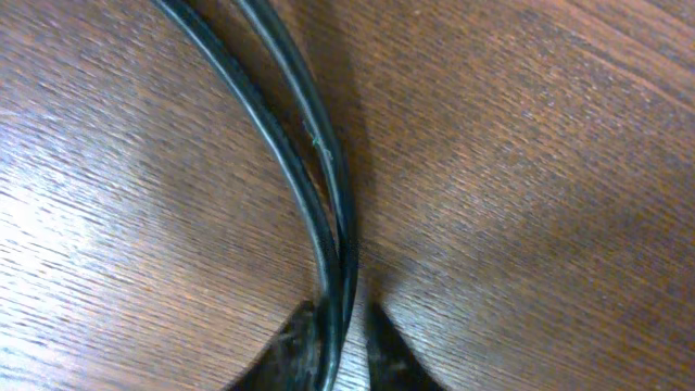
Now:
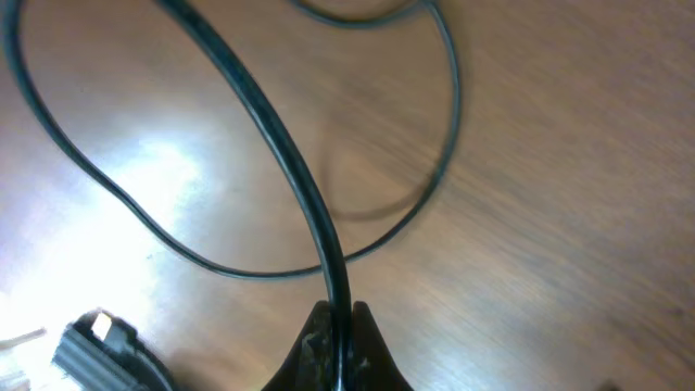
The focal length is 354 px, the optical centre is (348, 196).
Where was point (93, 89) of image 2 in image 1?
out of view
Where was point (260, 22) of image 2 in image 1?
out of view
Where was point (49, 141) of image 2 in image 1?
out of view
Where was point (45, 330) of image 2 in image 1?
out of view
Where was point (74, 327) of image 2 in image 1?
out of view
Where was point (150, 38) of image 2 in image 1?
out of view
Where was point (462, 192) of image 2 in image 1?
out of view
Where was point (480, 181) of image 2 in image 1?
out of view
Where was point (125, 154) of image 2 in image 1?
out of view
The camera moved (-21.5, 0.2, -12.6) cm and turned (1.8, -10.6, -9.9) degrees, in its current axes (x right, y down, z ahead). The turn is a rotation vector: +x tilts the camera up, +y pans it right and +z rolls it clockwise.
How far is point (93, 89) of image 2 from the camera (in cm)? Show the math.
In image 1: out of view, so can't triangulate
Estimated depth ≈ 30.1 cm
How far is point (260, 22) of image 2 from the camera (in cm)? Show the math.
In image 1: out of view, so can't triangulate
Estimated depth ≈ 25.7 cm
